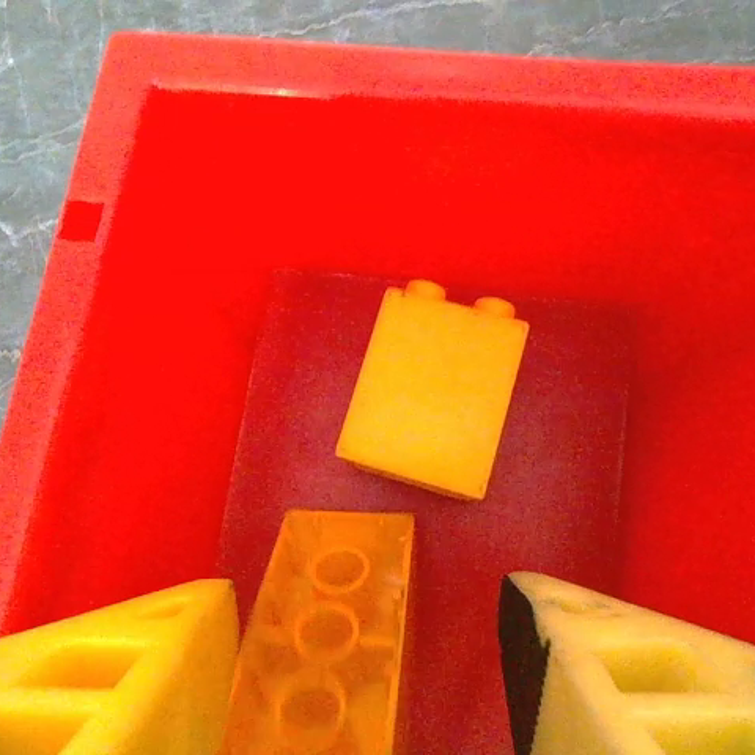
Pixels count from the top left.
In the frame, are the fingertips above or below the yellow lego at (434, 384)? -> In the frame, the fingertips are below the yellow lego at (434, 384).
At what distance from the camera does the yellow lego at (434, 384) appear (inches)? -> Roughly 5.1 in.
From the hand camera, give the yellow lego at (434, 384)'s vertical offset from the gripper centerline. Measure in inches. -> Offset is 0.6 in up.
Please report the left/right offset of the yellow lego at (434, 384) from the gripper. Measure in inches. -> 0.6 in to the right, more or less.
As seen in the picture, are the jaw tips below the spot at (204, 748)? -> No.
